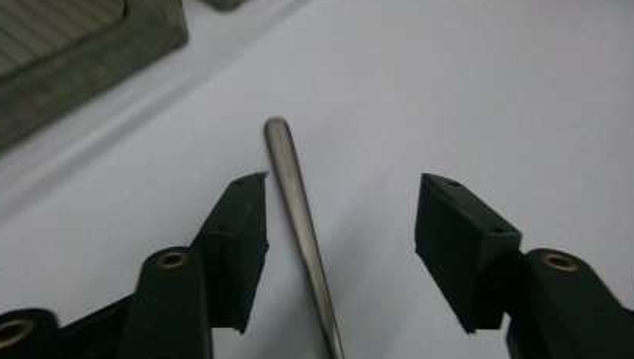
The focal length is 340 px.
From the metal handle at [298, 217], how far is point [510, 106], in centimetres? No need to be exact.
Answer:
about 15 centimetres
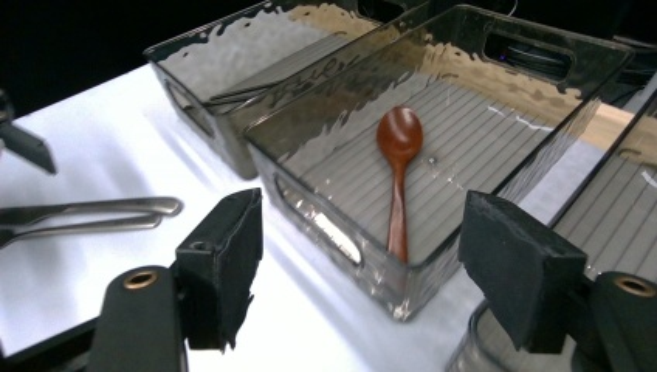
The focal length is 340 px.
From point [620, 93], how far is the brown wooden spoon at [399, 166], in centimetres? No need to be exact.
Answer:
about 152 centimetres
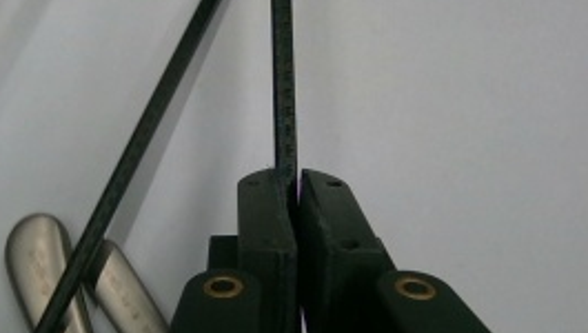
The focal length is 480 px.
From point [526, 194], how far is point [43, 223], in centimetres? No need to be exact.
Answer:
about 15 centimetres
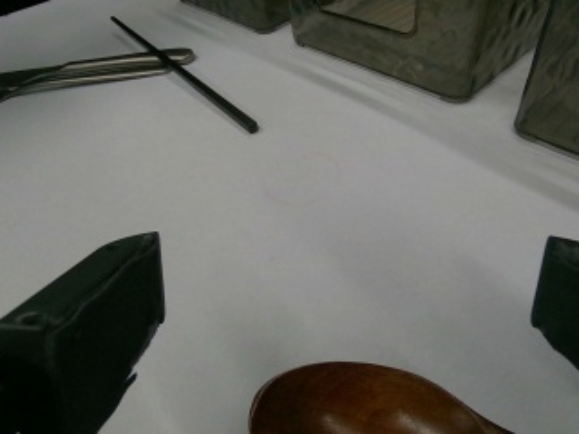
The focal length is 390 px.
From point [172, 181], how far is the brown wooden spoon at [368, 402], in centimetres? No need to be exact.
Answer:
about 15 centimetres
